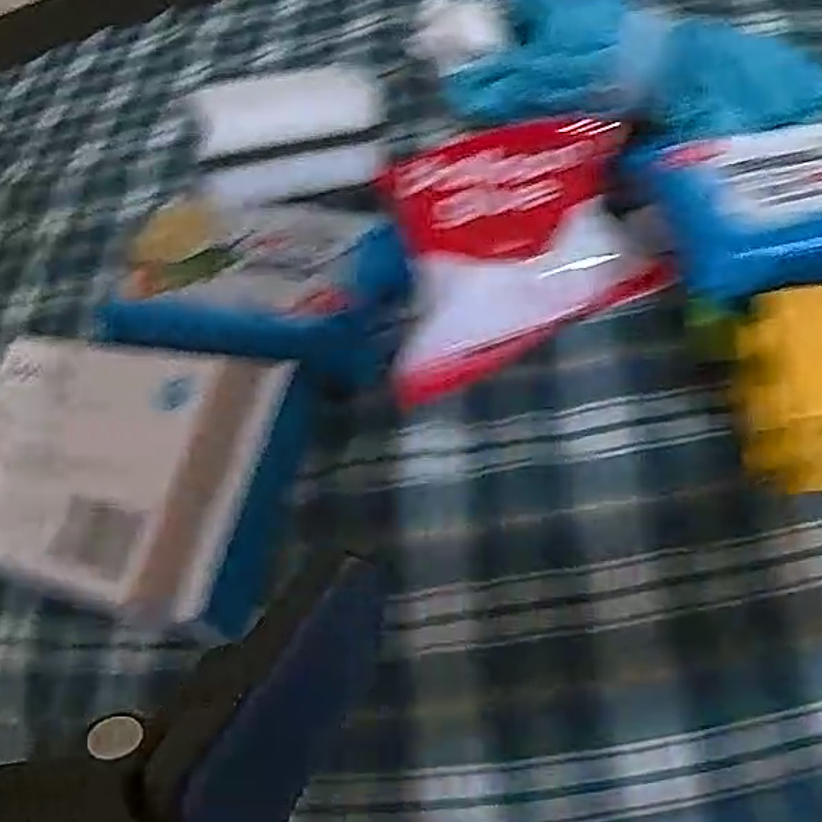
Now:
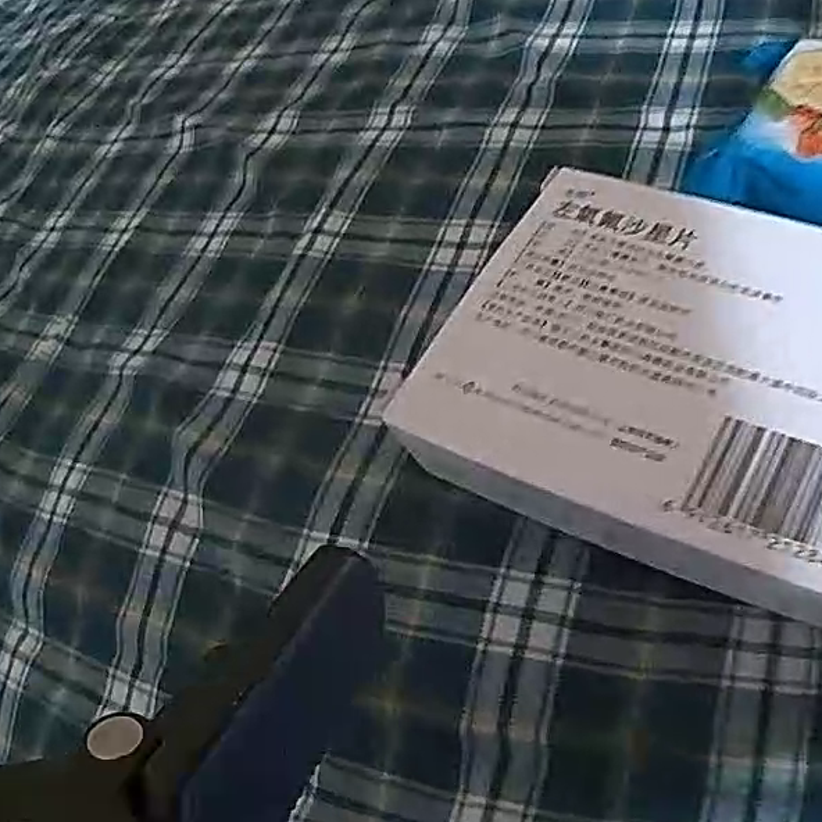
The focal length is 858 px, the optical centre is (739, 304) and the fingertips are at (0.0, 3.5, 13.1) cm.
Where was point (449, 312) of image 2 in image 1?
out of view
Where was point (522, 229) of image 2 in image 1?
out of view
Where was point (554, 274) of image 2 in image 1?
[1, 417]
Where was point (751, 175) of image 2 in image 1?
[117, 320]
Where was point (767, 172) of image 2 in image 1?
[119, 316]
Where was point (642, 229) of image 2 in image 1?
[46, 376]
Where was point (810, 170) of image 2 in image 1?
[140, 309]
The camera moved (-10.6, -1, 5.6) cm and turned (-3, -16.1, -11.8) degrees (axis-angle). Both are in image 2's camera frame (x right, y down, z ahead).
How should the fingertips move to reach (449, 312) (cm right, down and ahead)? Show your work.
Match in image 1: out of view, so can't triangulate
Estimated depth ≈ 16.8 cm
Right of the camera ≈ -5.9 cm
Down from the camera ≈ 0.2 cm
From the fingertips = (right, down, depth) - fingertips = (-5.9, 0.2, 16.8) - (0.0, 3.5, 13.1) = (-5.9, -3.3, 3.7) cm
Would the fingertips close on that exact spot? no
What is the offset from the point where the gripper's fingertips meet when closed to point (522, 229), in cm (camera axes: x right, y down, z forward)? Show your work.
Match in image 1: out of view, so can't triangulate
Estimated depth ≈ 15.3 cm
Right of the camera = (x - centre x) · depth / focal length = (522 - 739) · 15.3 / 858 = -3.9 cm
Down from the camera = (y - centre y) · depth / focal length = (229 - 304) · 15.3 / 858 = -1.3 cm
From the fingertips = (right, down, depth) - fingertips = (-3.9, -1.3, 15.3) - (0.0, 3.5, 13.1) = (-3.9, -4.8, 2.2) cm
Would the fingertips close on that exact spot? no
